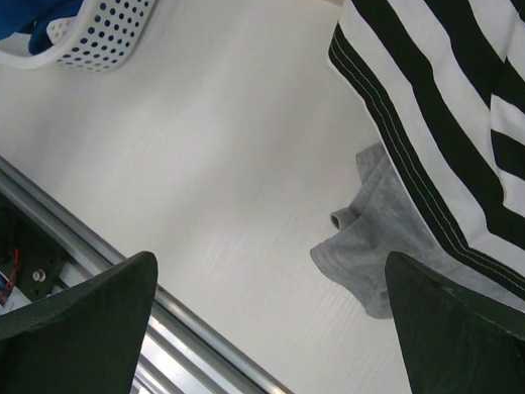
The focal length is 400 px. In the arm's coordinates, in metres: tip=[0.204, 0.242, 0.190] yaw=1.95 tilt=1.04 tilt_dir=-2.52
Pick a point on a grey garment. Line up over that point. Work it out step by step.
Grey garment: at (380, 223)
Going straight down, the gripper lands at: (352, 254)
Error right in the image ≈ 0.019 m
Error up in the image ≈ 0.023 m
Image right, in the arm's axes = (cos(yaw), sin(yaw)) = (cos(1.95), sin(1.95)) = (-0.370, 0.929)
Image up, in the arm's axes = (-sin(yaw), cos(yaw)) = (-0.929, -0.370)
Move = error right * image right + error up * image up = 0.019 * (-0.370, 0.929) + 0.023 * (-0.929, -0.370) = (-0.028, 0.009) m
Goal = tip + move = (0.204, 0.242) + (-0.028, 0.009) = (0.176, 0.251) m
Length of the move = sqrt((-0.028)^2 + 0.009^2) = 0.029 m
Lined up before moving (within 0.02 m)? 0.029 >= 0.02, so no
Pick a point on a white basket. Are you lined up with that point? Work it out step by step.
White basket: at (100, 39)
Going straight down, the gripper lands at: (352, 254)
Error right in the image ≈ -0.224 m
Error up in the image ≈ 0.196 m
Image right, in the arm's axes = (cos(yaw), sin(yaw)) = (cos(1.95), sin(1.95)) = (-0.370, 0.929)
Image up, in the arm's axes = (-sin(yaw), cos(yaw)) = (-0.929, -0.370)
Move = error right * image right + error up * image up = -0.224 * (-0.370, 0.929) + 0.196 * (-0.929, -0.370) = (-0.099, -0.281) m
Goal = tip + move = (0.204, 0.242) + (-0.099, -0.281) = (0.105, -0.039) m
Length of the move = sqrt((-0.099)^2 + (-0.281)^2) = 0.298 m
Lined up (within 0.02 m)? 0.298 >= 0.02, so no
